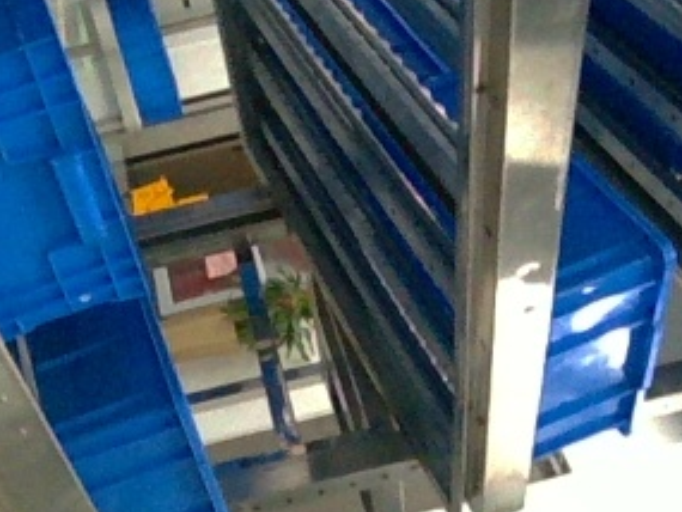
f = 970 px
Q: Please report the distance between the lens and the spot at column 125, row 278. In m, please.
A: Maybe 0.907 m.
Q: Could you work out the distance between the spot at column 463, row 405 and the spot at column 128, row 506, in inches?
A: I get 21.8 in.
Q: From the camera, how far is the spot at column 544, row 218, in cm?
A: Close to 84.7 cm.
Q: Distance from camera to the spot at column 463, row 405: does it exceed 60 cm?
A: Yep
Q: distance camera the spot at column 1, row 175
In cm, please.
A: Around 78.5 cm.
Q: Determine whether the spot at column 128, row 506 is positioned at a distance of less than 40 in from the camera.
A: Nope
